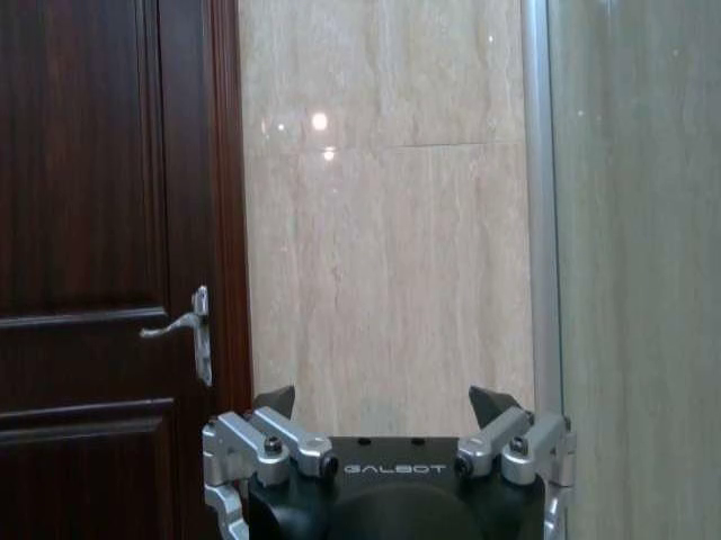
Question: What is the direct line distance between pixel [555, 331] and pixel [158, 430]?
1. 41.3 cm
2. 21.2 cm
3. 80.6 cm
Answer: 3

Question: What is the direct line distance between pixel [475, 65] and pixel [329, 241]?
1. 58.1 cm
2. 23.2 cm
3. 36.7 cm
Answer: 3

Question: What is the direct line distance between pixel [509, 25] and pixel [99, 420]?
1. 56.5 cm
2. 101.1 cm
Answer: 2

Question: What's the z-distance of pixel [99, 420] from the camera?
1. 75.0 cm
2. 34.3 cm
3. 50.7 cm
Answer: 1

